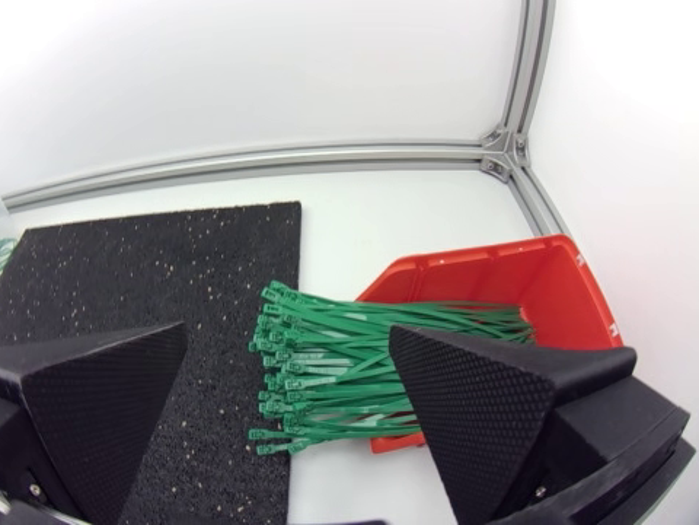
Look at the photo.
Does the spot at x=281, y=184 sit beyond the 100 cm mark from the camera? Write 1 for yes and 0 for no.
0
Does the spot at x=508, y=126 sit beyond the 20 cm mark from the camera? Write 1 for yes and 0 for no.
1
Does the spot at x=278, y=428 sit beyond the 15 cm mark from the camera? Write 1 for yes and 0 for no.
1
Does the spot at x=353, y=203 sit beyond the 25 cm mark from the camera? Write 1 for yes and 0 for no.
1
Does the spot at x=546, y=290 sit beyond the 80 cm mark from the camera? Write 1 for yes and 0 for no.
0
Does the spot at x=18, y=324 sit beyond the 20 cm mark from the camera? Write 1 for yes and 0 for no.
1
